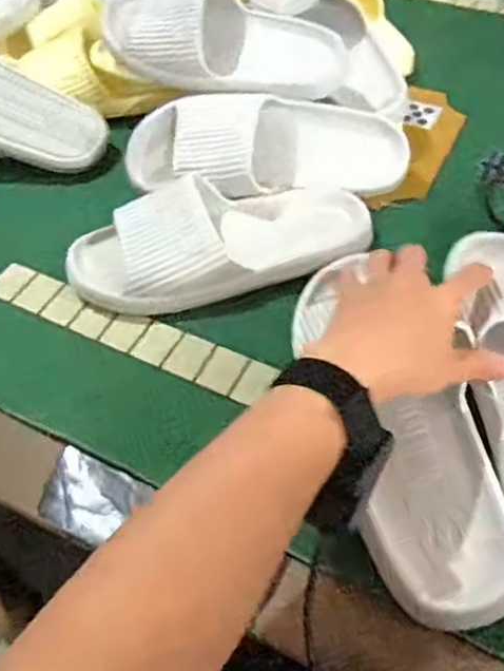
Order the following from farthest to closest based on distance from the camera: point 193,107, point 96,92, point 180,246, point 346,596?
point 96,92 > point 193,107 > point 180,246 > point 346,596

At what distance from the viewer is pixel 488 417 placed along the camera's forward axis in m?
0.48

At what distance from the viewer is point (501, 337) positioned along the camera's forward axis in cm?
49.8

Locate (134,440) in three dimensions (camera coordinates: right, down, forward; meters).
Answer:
(-0.085, 0.076, 0.504)

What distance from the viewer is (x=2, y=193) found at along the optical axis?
66.5 centimetres

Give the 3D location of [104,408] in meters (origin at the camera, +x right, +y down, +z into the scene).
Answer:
(-0.111, 0.055, 0.524)

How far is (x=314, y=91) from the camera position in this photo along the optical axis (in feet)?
2.13

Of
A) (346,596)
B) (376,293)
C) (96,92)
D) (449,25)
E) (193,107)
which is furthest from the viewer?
(449,25)

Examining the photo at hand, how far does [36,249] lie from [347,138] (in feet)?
1.00

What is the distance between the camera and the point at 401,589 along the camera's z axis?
415 millimetres

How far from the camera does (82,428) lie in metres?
0.51

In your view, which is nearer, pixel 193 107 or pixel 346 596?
pixel 346 596

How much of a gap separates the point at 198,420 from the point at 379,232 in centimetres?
24.7

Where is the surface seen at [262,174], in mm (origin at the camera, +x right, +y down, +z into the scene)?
(9, -147, 614)

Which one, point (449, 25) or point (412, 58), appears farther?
point (449, 25)

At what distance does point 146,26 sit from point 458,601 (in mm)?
543

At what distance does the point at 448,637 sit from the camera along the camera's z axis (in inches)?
16.14

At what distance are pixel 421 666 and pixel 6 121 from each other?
591mm

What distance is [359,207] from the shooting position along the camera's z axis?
606 millimetres

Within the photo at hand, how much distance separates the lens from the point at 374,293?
0.46 metres

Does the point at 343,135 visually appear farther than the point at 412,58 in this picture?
No

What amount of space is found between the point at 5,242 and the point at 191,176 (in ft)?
0.62

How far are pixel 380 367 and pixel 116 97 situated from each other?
1.531ft
